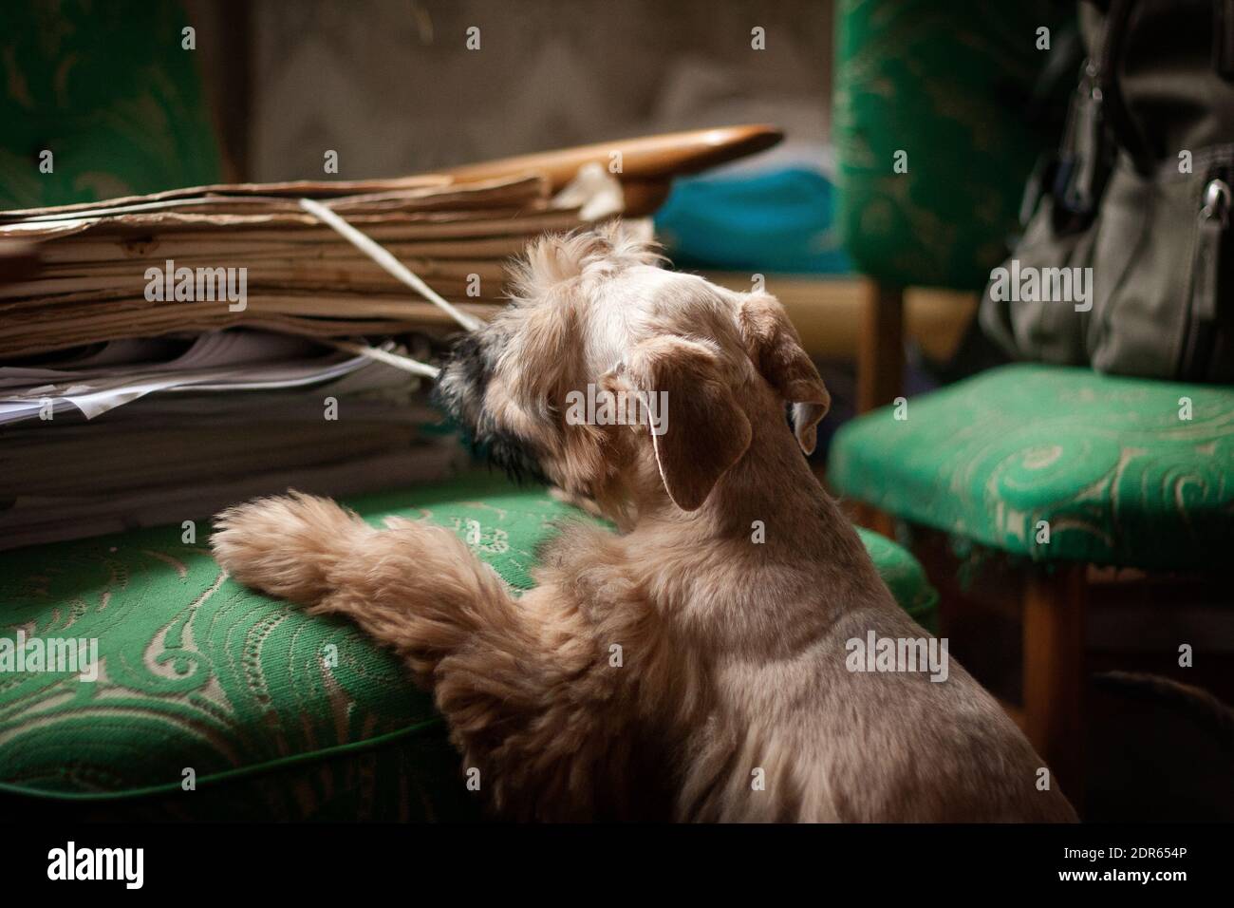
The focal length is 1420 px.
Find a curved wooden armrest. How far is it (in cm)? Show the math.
Pixel: (636, 155)
Endpoints: (443, 172), (781, 138)
Size in pixels = √((781 - 443)² + (172 - 138)²) = 340 px
Actual size ≈ 24.7 cm
Distance from the camera = focal length · actual size / size in pixels = 1420 · 24.7 / 340 = 103.2 cm
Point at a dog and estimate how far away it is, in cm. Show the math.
Pixel: (663, 592)
Endpoints: (440, 401), (1064, 821)
Size in pixels = √((1064 - 440)² + (821 - 401)²) = 752 px
Actual size ≈ 37.7 cm
Distance from the camera = focal length · actual size / size in pixels = 1420 · 37.7 / 752 = 71.2 cm
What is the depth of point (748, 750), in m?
0.689
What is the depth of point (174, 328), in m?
0.812
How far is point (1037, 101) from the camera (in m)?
1.220
